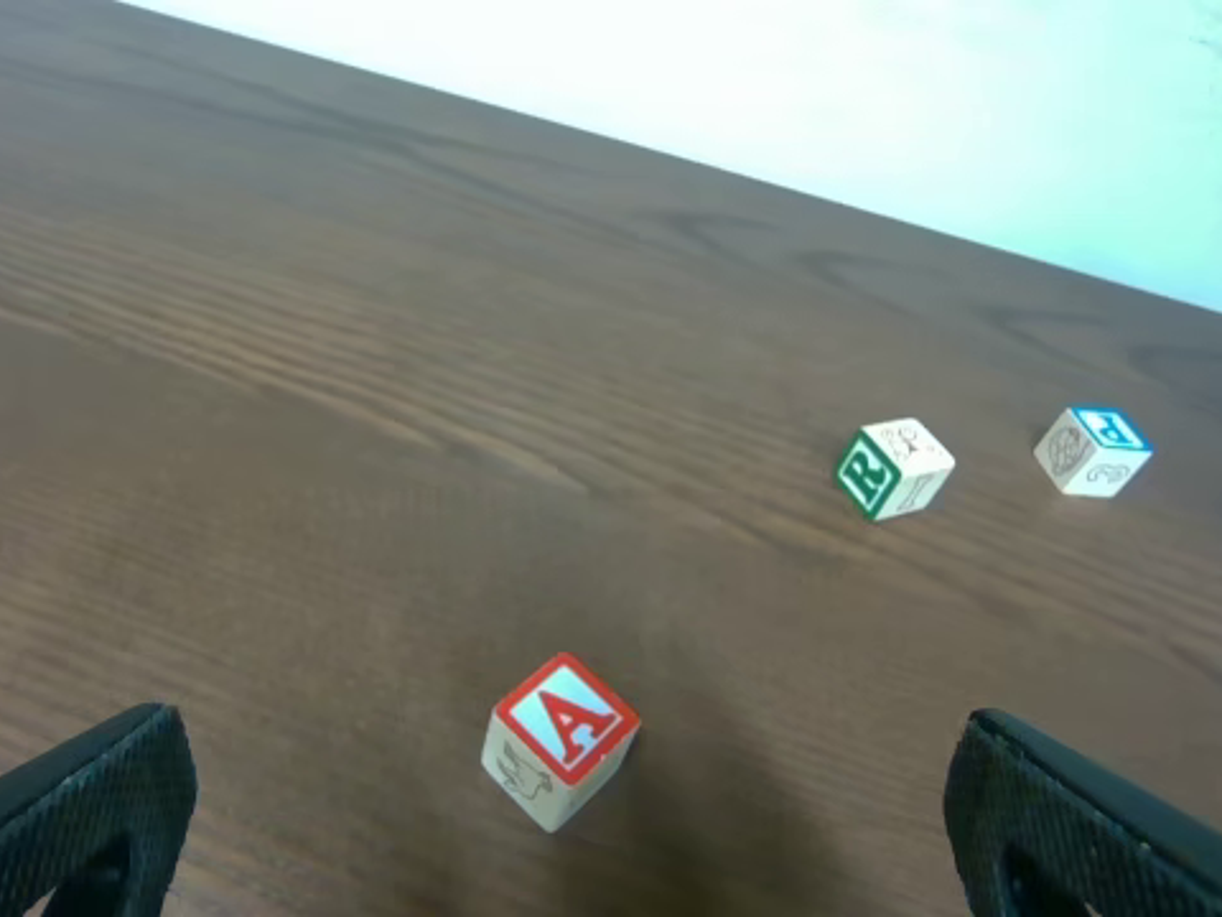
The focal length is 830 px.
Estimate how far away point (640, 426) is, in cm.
36.0
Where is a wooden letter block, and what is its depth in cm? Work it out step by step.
Location: (1093, 449)
Edge pixels: (1056, 486), (1124, 418)
Size in pixels = sqrt((1124 - 1056)^2 + (486 - 418)^2) = 96 px
Real size: about 4.2 cm
Distance = focal length * real size / size in pixels = 830 * 4.2 / 96 = 36.3 cm
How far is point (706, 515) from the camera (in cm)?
32.8
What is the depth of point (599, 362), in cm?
38.7
